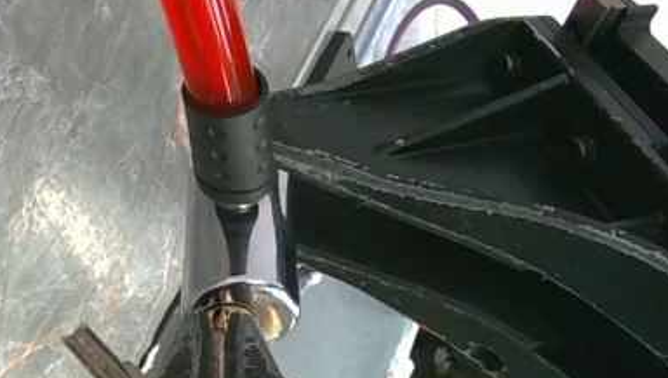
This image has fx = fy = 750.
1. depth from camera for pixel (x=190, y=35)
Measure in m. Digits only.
0.13
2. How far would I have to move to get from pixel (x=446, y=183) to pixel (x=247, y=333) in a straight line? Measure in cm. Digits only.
6
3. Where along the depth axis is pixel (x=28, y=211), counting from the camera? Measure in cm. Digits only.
26
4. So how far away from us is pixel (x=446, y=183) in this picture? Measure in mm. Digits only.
168
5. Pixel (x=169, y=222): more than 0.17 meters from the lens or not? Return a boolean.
True
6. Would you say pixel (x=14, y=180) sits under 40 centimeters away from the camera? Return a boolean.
True
